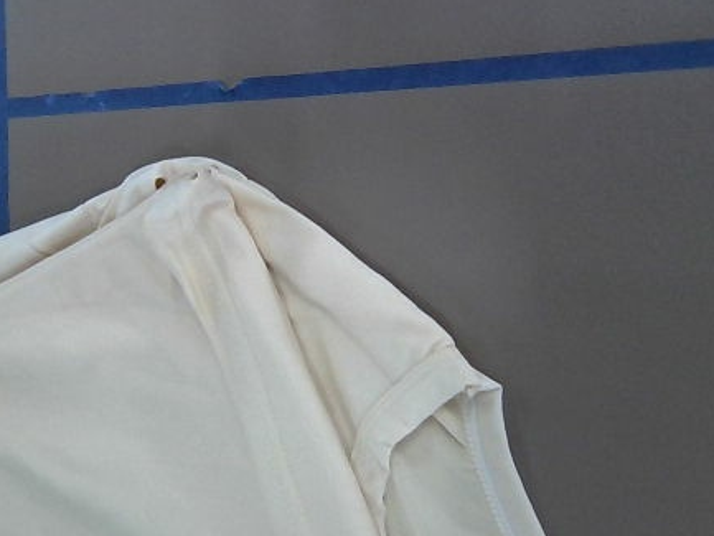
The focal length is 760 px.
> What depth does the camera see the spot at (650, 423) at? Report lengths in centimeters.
It's roughly 28.7 centimeters from the lens.
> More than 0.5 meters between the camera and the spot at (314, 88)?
no
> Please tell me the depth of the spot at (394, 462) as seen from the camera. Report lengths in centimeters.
Estimated at 30.8 centimeters.
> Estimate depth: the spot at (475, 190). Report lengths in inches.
11.9 inches or so.
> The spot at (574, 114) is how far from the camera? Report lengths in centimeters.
Looks like 28.9 centimeters.
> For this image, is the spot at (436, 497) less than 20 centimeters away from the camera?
no
